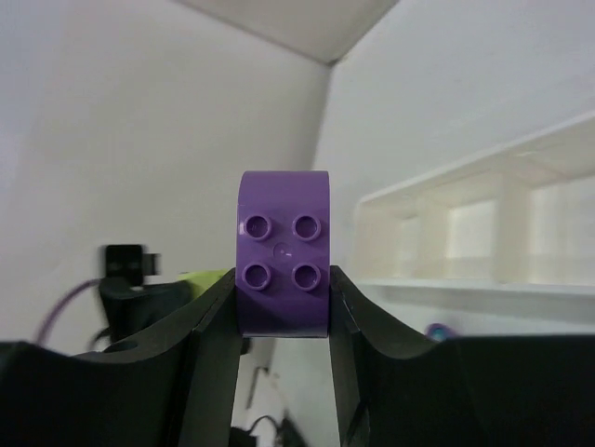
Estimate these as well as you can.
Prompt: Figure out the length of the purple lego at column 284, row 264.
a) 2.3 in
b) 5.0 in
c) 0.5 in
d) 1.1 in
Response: a

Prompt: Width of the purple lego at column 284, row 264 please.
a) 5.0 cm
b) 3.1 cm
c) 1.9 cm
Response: b

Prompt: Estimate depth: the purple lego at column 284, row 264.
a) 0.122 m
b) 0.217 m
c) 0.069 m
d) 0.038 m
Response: a

